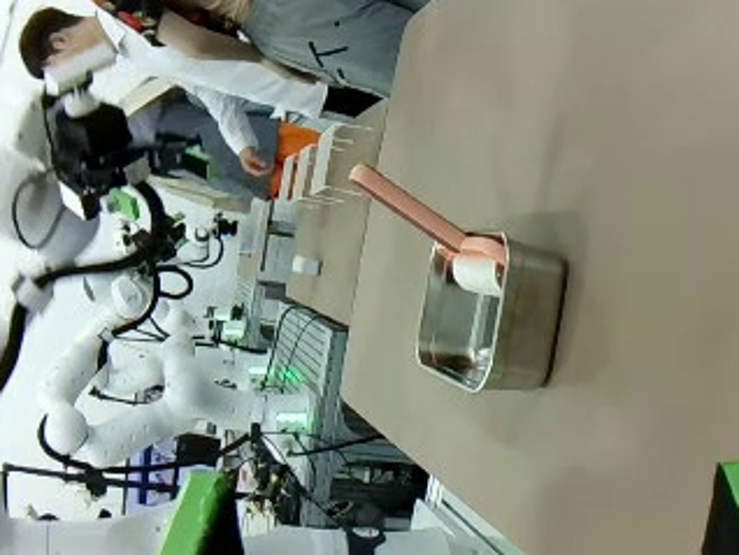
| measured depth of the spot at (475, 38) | 94.5 cm |
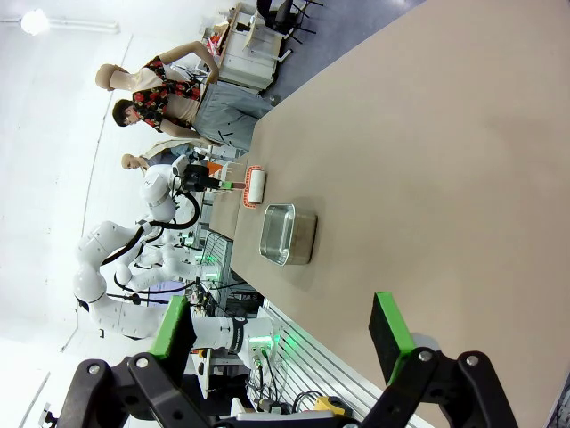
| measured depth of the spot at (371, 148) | 51.6 cm |
